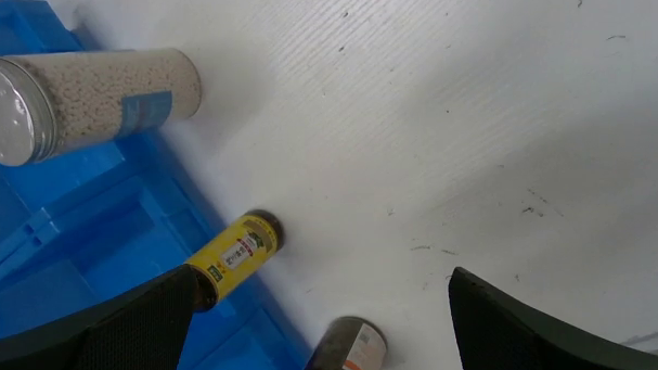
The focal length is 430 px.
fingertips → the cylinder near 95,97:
20.2 centimetres.
